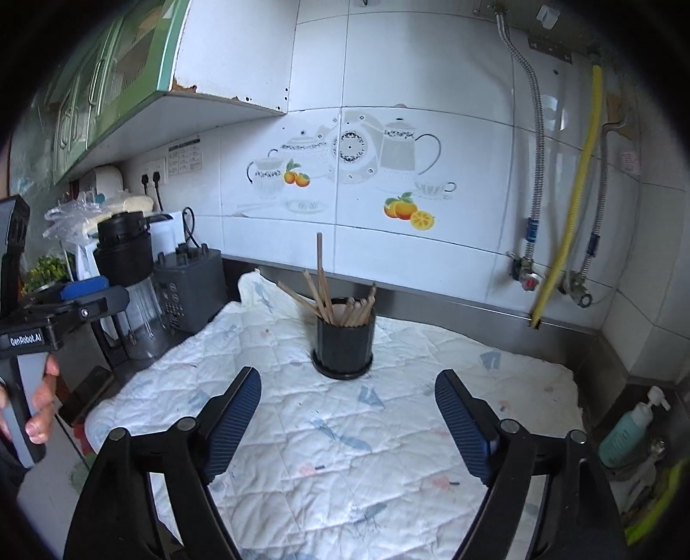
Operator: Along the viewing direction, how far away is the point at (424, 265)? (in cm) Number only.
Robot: 50.9
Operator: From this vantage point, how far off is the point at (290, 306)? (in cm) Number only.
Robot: 61.2
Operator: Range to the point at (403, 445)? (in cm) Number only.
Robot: 33.0
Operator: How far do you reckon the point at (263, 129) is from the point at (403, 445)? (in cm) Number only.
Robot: 67.0
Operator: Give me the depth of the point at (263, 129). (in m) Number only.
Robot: 0.490
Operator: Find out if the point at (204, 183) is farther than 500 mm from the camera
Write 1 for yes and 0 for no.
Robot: 1
